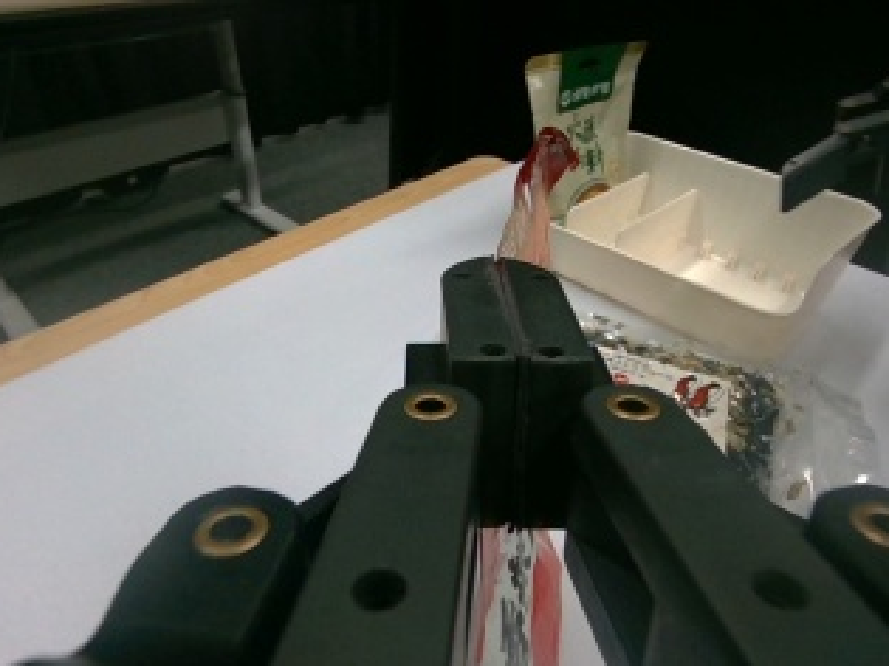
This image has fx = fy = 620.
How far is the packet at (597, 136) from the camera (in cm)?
54.4
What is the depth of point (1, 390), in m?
0.397
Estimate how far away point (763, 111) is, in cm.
99.4
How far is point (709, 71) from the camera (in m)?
1.028
